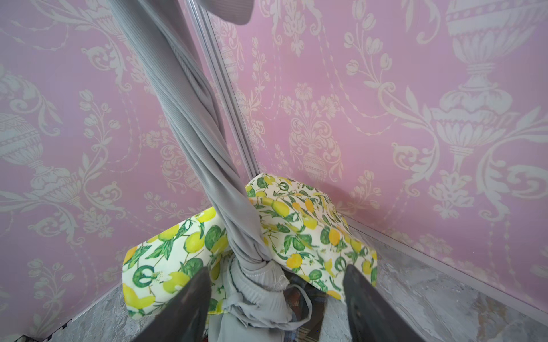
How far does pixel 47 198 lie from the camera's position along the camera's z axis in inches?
17.56

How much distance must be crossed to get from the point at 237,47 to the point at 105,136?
403 millimetres

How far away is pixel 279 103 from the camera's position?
51.1cm

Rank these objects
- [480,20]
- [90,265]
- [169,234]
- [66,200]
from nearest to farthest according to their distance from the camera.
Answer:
[169,234]
[480,20]
[66,200]
[90,265]

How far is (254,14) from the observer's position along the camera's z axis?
0.427 metres

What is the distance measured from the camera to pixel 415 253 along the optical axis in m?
0.402

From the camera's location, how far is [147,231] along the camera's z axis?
60.6 cm

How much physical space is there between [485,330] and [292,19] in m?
0.572

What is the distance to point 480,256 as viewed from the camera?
0.325 meters

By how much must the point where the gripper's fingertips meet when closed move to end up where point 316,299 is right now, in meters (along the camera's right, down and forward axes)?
(0.079, 0.183, 0.267)

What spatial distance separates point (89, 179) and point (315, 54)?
1.986ft

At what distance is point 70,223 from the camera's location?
0.482m

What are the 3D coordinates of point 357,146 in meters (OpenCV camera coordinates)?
(0.170, -0.039, 0.397)

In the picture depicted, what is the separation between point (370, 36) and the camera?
0.287 metres

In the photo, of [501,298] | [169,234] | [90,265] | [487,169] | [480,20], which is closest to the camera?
[169,234]

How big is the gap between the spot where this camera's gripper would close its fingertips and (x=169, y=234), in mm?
112

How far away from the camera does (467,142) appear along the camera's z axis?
0.264 m

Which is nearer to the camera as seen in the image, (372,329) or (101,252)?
(372,329)

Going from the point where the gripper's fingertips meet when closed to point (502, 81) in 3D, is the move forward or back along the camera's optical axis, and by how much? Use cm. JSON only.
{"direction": "forward", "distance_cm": 12.1}

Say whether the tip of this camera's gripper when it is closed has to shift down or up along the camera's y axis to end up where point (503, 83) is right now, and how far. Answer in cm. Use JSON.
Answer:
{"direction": "up", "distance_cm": 13.9}

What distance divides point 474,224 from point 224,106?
2.192 feet

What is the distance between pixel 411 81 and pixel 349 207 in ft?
1.031

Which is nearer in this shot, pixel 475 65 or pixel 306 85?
pixel 475 65

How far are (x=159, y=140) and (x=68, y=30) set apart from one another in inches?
10.76

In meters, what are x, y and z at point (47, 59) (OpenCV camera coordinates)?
(-0.473, -0.207, 0.399)

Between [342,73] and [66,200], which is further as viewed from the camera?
[66,200]

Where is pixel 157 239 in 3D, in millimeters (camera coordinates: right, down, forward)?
(-99, 58, 163)
